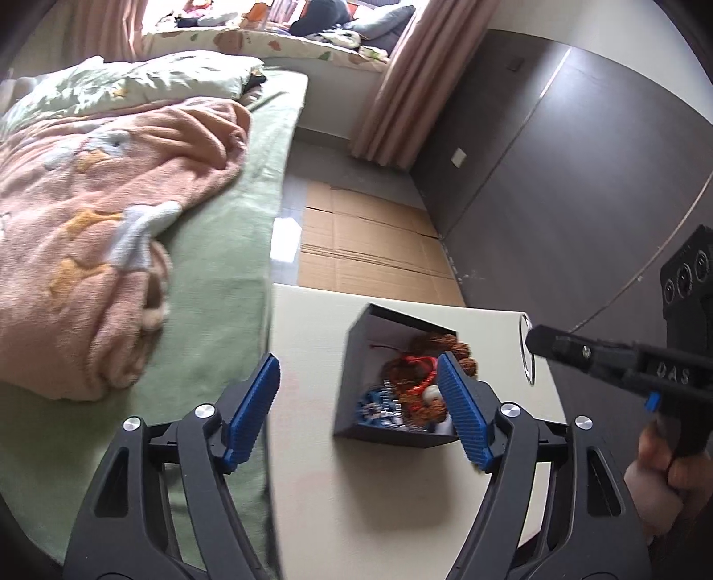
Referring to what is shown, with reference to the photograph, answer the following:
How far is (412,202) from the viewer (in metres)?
1.522

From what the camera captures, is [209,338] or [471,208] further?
[471,208]

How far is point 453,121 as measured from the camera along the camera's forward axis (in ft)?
4.327

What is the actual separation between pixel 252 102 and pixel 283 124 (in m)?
0.150

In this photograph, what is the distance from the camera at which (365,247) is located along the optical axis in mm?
1127

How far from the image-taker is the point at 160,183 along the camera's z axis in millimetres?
264

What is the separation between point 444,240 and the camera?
4.344 feet

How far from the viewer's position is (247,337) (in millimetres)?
260

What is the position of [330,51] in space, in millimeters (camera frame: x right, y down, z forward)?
(-148, -1310, 1106)

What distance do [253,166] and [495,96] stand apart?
1.250 metres

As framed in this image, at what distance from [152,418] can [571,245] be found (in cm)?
101.7

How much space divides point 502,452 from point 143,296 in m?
0.281

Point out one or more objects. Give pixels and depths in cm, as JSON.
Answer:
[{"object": "desk", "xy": [312, 357], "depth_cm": 26.6}, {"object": "open black box", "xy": [356, 379], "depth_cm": 22.0}]

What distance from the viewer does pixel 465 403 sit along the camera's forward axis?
0.085 metres

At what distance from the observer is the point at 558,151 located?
691 mm

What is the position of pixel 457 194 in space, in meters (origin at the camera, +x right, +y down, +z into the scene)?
(0.509, -0.461, 1.263)

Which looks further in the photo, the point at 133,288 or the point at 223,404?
the point at 133,288
